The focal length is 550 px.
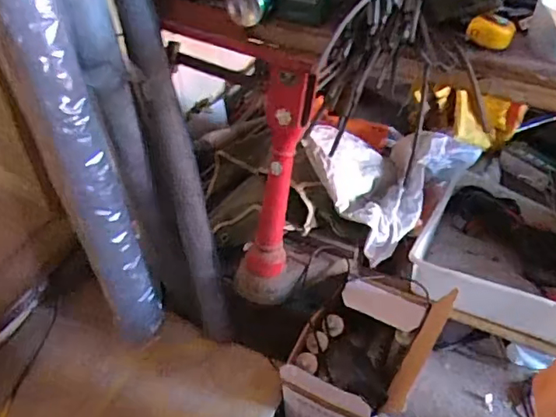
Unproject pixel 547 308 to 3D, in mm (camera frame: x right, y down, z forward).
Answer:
(558, 207, 1136)

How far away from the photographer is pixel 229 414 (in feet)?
3.59

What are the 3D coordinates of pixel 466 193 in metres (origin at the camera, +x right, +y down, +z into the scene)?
(0.543, -0.044, 1.580)

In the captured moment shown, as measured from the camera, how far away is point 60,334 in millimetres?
1197

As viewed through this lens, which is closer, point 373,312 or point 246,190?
point 373,312

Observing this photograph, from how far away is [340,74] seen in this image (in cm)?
83.1

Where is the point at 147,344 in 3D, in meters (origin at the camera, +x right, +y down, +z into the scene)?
(-0.285, 0.296, 1.195)

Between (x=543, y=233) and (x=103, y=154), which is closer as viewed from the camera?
(x=103, y=154)

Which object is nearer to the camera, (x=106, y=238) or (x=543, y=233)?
(x=106, y=238)

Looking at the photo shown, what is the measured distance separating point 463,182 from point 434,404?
70.6 cm

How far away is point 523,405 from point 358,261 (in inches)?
19.08

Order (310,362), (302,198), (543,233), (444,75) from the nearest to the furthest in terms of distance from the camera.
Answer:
(444,75) < (310,362) < (302,198) < (543,233)

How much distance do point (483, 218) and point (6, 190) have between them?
1.25 metres

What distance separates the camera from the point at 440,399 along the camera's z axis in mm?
1265

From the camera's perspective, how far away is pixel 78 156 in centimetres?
97.6

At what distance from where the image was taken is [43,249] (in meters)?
1.27

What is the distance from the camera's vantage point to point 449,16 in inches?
33.48

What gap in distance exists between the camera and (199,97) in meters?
1.64

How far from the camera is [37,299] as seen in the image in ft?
3.91

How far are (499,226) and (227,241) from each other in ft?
2.46

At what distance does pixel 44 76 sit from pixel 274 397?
28.68 inches

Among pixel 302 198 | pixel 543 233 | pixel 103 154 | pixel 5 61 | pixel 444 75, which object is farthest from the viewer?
pixel 543 233

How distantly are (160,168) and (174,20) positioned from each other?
0.908 feet
